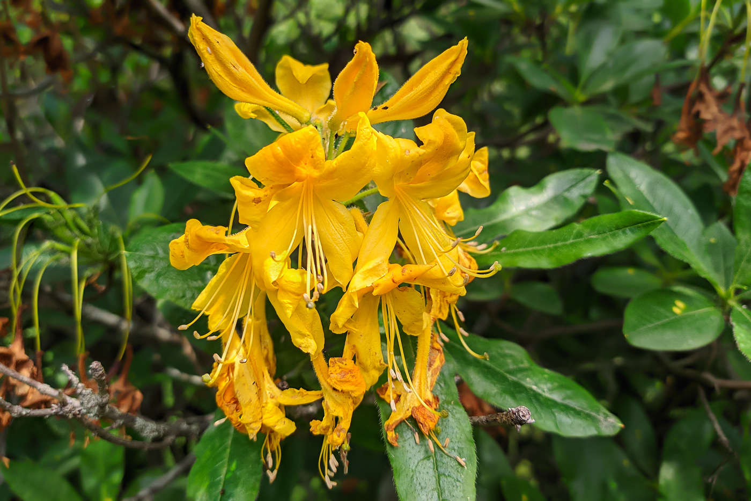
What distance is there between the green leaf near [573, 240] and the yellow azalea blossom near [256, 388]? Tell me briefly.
114 mm
